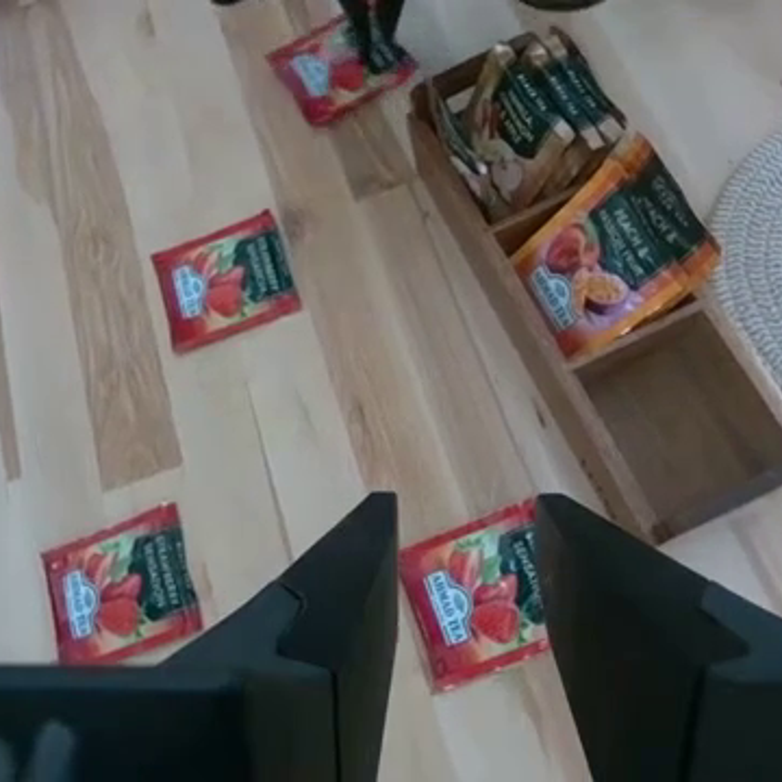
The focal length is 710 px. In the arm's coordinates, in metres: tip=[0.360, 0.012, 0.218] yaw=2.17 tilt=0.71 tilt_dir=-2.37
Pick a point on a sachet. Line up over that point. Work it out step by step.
Sachet: pixel (478, 620)
Spot straight below the gripper: (494, 602)
Gap right in the picture ≈ -0.007 m
Gap up in the picture ≈ -0.007 m
Picture right, in the arm's axes = (cos(yaw), sin(yaw)) = (cos(2.17), sin(2.17)) = (-0.564, 0.826)
Picture up, in the arm's axes = (-sin(yaw), cos(yaw)) = (-0.826, -0.564)
Move = gap right · picture right + gap up · picture up = -0.007 · (-0.564, 0.826) + (-0.007) · (-0.826, -0.564) = (0.010, -0.002) m
New position = tip + move = (0.360, 0.012) + (0.010, -0.002) = (0.370, 0.010) m
Distance to move = √(0.010² + (-0.002)²) = 0.010 m
Lined up before moving (within 0.02 m)? 0.010 < 0.02, so yes
